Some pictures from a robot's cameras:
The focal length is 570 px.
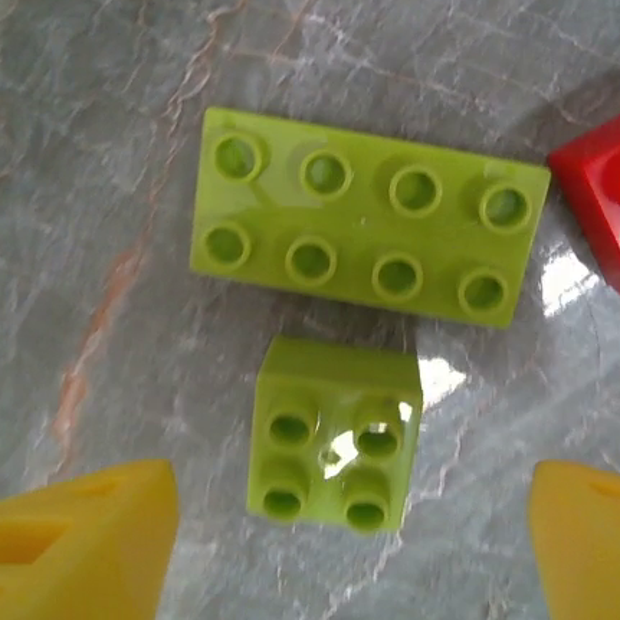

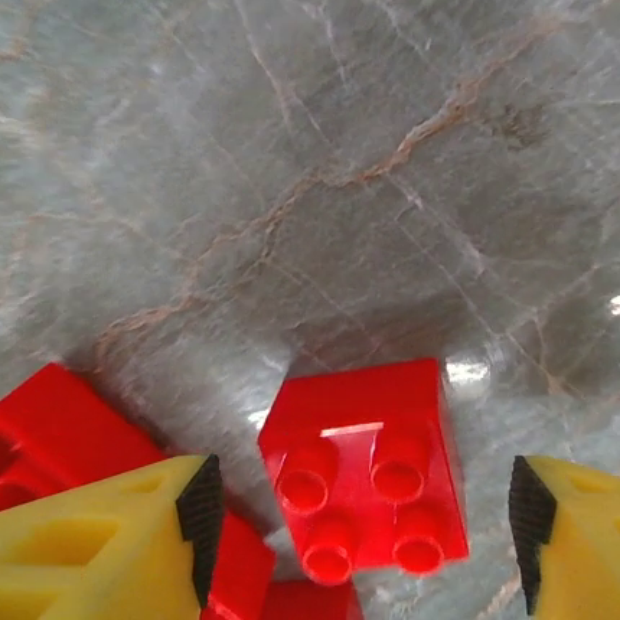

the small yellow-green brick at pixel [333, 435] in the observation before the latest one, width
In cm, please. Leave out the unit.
3.1

